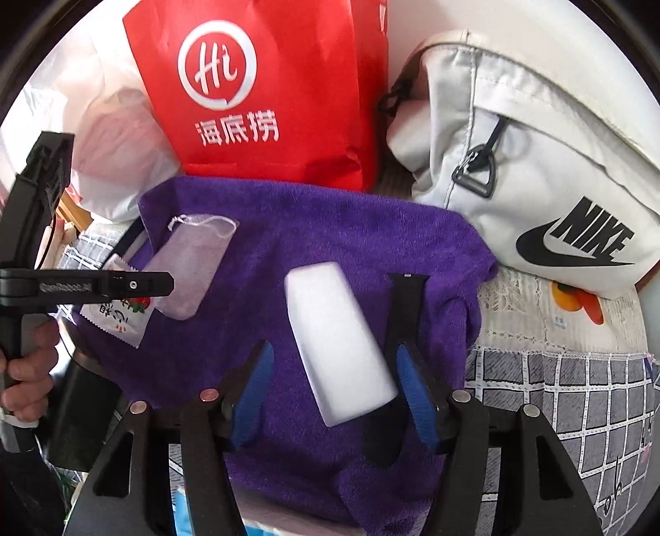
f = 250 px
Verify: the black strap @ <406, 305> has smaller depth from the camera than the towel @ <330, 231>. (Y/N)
Y.
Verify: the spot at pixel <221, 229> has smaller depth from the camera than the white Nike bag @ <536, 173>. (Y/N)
N.
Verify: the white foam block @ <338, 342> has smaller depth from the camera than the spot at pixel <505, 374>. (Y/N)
Y.
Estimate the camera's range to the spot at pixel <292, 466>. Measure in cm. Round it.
12
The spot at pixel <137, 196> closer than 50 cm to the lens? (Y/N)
Y.
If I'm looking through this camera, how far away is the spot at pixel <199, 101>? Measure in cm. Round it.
16
